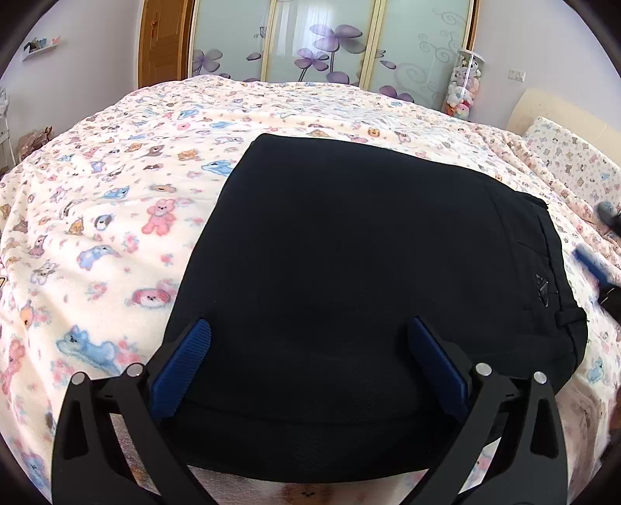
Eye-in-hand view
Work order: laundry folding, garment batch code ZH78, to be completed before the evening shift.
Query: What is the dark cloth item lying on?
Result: A bed with a patterned sheet
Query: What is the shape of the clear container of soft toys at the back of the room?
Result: It is a tall, upright cylinder.
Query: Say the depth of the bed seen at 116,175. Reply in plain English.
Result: The bed seen at 116,175 sits about 0.233 metres away.
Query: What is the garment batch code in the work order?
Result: ZH78
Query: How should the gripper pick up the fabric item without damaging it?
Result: Pinch an edge gently and lift slowly
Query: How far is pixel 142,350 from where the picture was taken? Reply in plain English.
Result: Somewhere near 0.095 metres.
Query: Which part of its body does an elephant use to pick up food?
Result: Its trunk
